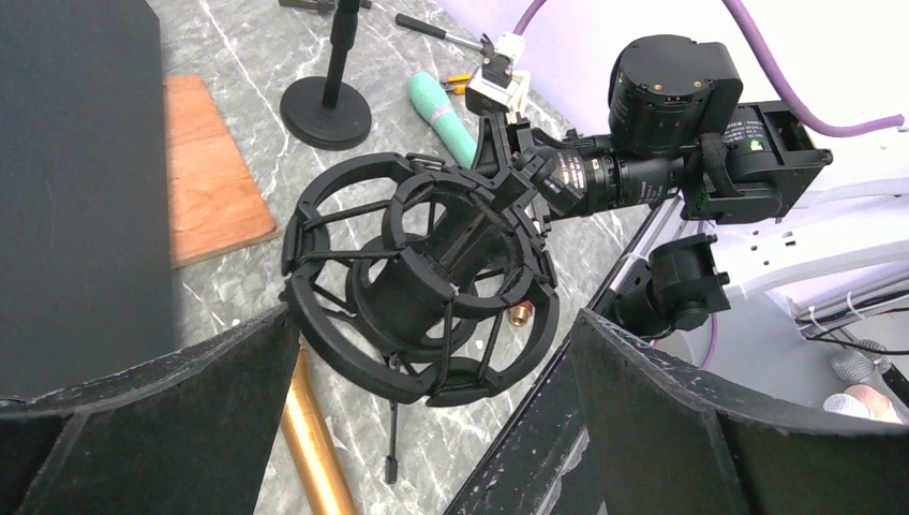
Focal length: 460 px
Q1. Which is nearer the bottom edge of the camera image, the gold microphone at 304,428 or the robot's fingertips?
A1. the gold microphone at 304,428

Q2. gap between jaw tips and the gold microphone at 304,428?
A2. 0.276 m

